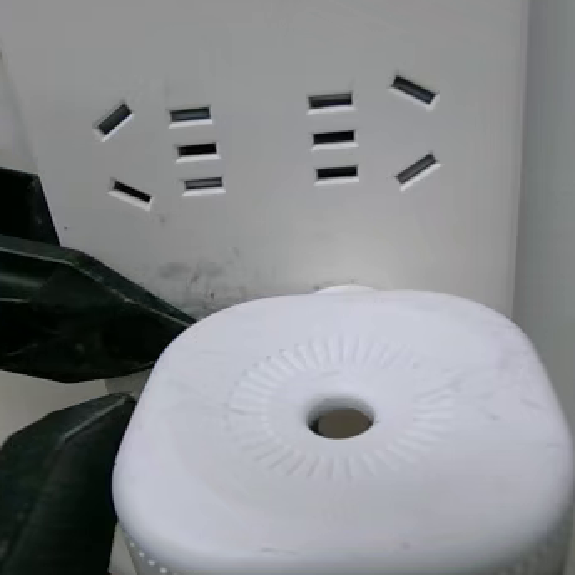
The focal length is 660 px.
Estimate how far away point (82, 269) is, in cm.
12.0
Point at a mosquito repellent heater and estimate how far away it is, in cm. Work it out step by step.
Pixel: (340, 492)
Endpoints: (117, 514), (574, 514)
Span in the image = 574 − 117 = 457 px
Actual span ≈ 5.2 cm
Distance = focal length × actual span / span in the image = 660 × 5.2 / 457 = 7.5 cm
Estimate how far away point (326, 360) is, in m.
0.09
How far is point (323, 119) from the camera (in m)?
0.10
